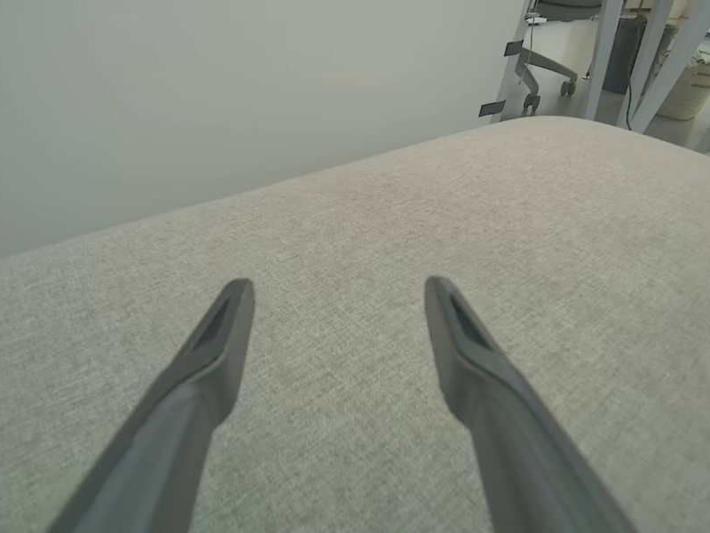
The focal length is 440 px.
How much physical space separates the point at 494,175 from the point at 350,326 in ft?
0.654

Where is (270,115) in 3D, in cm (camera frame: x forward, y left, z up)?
(48.1, 9.6, 17.2)

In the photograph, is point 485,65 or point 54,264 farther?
point 485,65

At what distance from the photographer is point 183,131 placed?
0.429 metres

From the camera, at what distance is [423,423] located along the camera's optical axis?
13.9 cm

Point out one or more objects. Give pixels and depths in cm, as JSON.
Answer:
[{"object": "pale wall", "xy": [110, 91], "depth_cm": 36.7}, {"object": "office chair", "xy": [558, 11], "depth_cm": 148.4}]

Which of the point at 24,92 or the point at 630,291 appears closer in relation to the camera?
the point at 630,291

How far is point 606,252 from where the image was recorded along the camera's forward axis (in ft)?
0.779

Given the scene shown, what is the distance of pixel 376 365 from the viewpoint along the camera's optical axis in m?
0.156

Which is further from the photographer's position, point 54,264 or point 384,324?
point 54,264

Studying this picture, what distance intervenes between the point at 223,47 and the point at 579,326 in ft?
1.297

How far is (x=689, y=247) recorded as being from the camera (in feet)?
0.830

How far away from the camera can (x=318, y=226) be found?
238 millimetres

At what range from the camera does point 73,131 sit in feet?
1.196

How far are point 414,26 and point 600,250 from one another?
1.390 ft

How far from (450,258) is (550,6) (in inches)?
64.91

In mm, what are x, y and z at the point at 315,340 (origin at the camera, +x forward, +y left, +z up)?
(163, 15, -28)

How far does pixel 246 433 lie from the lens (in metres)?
0.129
